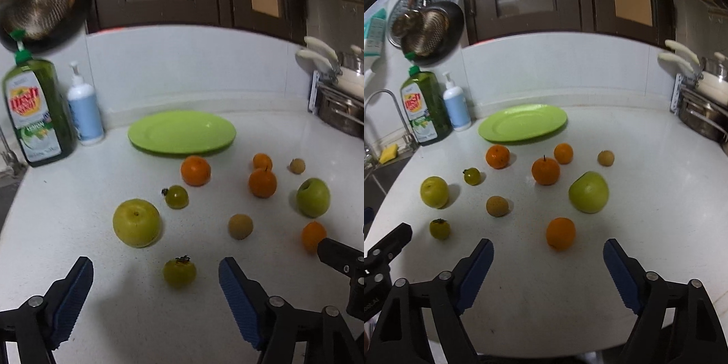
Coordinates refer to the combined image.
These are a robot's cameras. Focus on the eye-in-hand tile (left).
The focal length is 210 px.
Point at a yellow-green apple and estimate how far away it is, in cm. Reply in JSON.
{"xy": [137, 223], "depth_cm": 19.4}
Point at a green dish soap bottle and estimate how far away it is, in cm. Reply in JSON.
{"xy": [39, 109], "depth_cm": 31.6}
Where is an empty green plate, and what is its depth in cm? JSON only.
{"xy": [181, 133], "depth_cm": 42.3}
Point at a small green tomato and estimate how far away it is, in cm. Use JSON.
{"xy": [179, 272], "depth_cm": 17.0}
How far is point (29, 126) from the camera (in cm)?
32.7
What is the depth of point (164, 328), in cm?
15.5
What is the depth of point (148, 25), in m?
0.39
